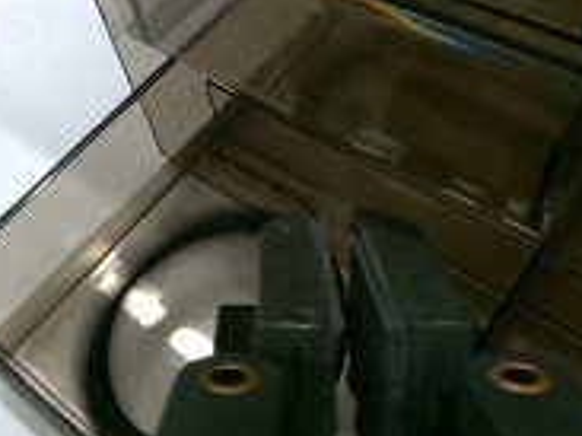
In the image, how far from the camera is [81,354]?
13.4cm

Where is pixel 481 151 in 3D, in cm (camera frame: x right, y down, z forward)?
(2.4, -0.8, 8.8)

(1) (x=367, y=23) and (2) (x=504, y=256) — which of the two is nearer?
(1) (x=367, y=23)

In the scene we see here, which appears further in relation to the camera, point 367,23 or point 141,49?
point 141,49

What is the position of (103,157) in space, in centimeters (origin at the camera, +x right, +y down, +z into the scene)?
(-3.5, -1.1, 12.8)

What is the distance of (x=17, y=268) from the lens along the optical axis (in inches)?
4.88

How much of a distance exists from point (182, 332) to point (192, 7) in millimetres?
62

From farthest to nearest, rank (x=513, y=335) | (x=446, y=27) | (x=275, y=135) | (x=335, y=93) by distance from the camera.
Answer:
1. (x=275, y=135)
2. (x=513, y=335)
3. (x=335, y=93)
4. (x=446, y=27)

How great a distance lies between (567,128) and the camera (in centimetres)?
7.5

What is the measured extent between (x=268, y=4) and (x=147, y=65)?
0.044m

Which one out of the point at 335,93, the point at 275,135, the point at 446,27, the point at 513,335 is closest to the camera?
the point at 446,27

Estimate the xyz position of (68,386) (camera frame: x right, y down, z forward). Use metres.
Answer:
(-0.043, 0.032, 0.131)

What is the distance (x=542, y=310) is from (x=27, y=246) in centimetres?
9.3

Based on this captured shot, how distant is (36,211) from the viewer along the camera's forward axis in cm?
12.1

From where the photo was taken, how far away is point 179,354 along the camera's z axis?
0.435ft

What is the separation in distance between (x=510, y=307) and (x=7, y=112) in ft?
0.431

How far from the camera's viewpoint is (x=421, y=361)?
7.3 centimetres

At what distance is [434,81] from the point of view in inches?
3.30

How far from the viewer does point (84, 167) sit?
0.126 m

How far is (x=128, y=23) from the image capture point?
0.121 m

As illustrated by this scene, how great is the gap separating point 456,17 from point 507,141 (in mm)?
18

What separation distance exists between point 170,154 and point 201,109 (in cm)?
1.2

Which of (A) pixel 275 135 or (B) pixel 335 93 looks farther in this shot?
(A) pixel 275 135
